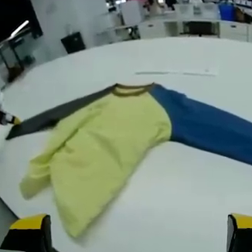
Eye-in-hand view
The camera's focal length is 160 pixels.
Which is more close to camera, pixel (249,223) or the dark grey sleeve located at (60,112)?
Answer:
pixel (249,223)
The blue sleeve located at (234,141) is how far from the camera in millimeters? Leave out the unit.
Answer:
254
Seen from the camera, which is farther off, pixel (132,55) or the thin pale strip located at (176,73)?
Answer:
pixel (132,55)
